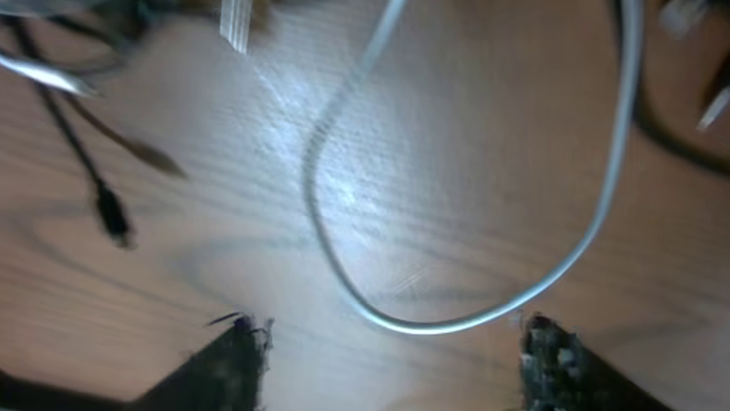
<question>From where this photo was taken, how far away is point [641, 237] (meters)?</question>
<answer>Maybe 0.203 m.</answer>
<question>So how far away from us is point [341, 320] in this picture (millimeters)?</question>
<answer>Point [341, 320] sits about 264 mm away.</answer>
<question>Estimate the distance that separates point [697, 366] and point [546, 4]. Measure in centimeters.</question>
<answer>Around 22.0 cm, point to point.</answer>
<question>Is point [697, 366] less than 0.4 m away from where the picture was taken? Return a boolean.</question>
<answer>true</answer>
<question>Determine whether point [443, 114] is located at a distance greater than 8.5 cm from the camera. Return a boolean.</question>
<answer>true</answer>
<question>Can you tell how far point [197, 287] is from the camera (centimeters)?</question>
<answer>26.6 cm.</answer>
